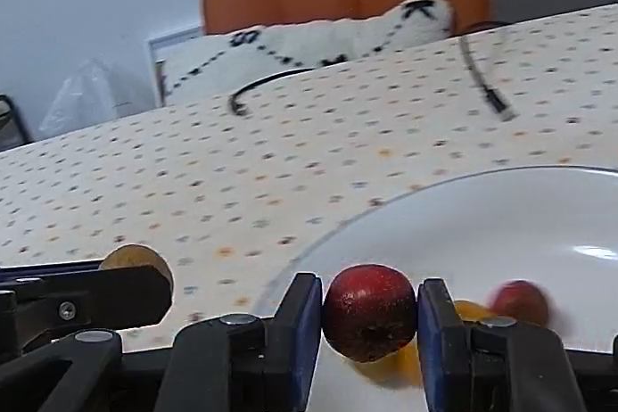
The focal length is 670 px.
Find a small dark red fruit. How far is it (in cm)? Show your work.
Location: (369, 311)
Opposite edges: (369, 263), (369, 363)
Apparent size = 363 - 263 = 100 px
Real size: about 2.0 cm
Depth = focal length * real size / apparent size = 670 * 2.0 / 100 = 13.4 cm
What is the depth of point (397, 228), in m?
0.302
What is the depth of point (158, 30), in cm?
180.6
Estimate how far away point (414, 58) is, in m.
0.587
